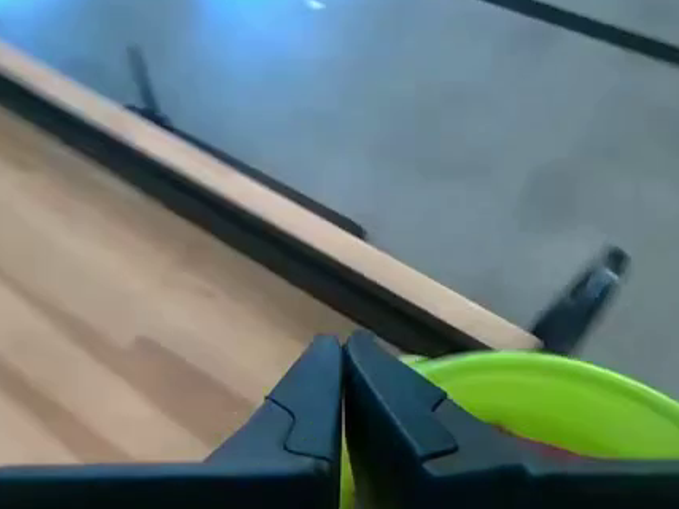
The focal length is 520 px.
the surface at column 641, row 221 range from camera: 127 cm
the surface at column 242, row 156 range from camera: 140 cm
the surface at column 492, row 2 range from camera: 162 cm
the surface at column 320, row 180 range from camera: 135 cm
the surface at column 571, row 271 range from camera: 121 cm
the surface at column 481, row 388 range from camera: 17 cm
